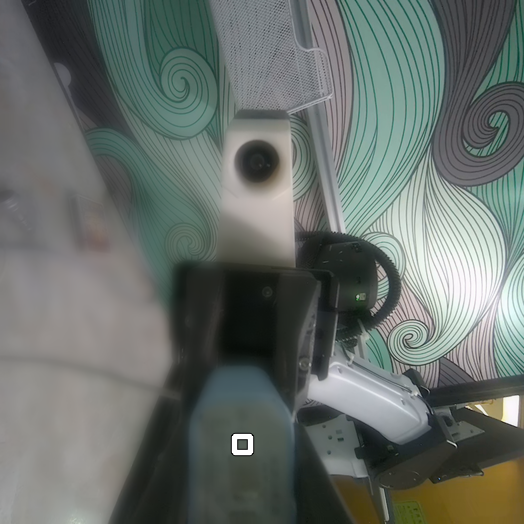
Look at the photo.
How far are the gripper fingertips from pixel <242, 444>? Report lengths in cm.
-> 1.7 cm.
